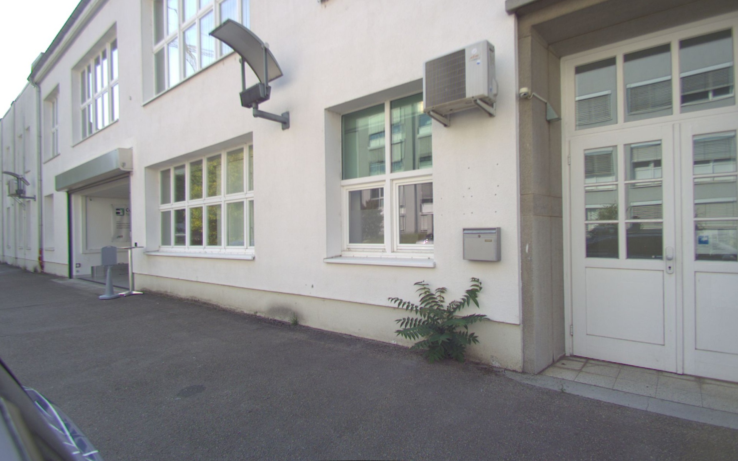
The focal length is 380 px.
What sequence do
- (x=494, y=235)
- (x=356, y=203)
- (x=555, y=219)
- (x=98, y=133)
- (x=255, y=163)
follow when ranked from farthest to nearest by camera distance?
(x=98, y=133) > (x=255, y=163) > (x=356, y=203) > (x=555, y=219) > (x=494, y=235)

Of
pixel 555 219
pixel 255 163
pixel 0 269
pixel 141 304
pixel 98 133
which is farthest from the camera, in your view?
pixel 0 269

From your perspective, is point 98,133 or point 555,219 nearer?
point 555,219

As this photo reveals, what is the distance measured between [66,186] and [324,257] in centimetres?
1240

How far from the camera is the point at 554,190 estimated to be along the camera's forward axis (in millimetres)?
4004

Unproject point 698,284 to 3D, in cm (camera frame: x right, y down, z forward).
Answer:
(305, 48, 348)

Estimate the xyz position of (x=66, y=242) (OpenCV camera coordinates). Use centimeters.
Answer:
(-1113, 50, 1439)

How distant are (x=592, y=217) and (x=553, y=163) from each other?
0.72 m

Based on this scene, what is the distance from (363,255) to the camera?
5354 millimetres

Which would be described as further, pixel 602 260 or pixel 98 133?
pixel 98 133

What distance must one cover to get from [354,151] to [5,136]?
27.5 m

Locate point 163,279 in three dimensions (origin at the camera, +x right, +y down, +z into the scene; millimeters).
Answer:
(-4724, 1151, 9053)

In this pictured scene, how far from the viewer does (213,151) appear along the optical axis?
804 centimetres

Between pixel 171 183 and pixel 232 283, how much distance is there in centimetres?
389

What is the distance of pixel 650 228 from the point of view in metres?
6.98

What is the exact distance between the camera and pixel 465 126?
13.2ft

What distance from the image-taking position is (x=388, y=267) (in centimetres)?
469

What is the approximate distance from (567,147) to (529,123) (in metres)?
0.80

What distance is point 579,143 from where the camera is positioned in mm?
4112

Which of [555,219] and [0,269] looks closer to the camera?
[555,219]

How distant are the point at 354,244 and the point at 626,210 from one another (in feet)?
10.8

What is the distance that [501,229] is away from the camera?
374 centimetres

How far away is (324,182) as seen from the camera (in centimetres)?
541
